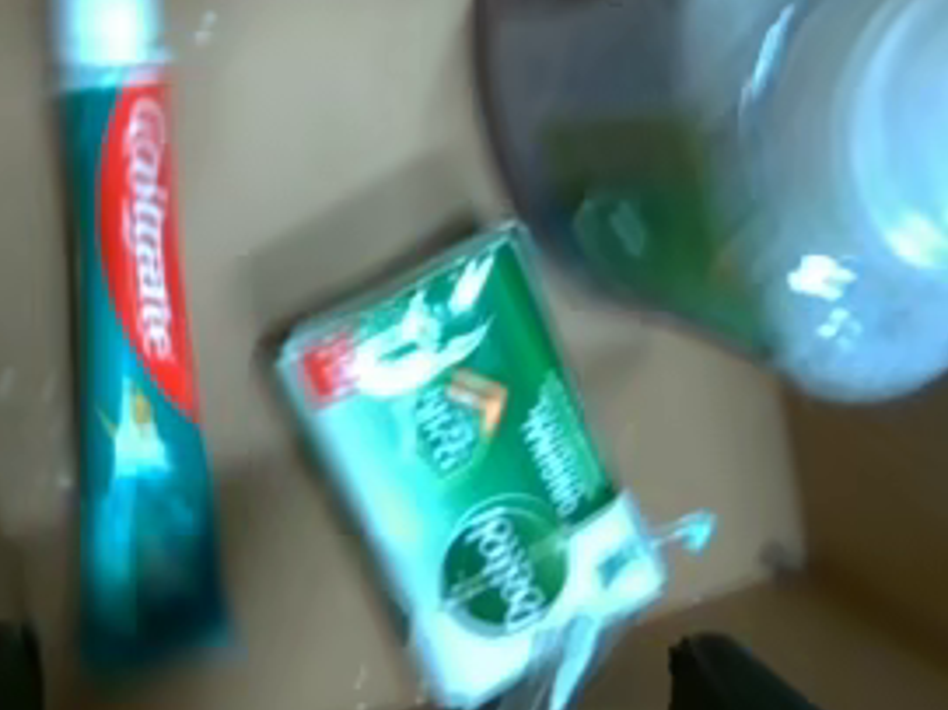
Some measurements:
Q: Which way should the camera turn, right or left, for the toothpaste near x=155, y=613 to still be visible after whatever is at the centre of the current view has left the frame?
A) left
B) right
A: A)
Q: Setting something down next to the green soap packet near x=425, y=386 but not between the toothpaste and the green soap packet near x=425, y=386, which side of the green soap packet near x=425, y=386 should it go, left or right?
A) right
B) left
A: A)
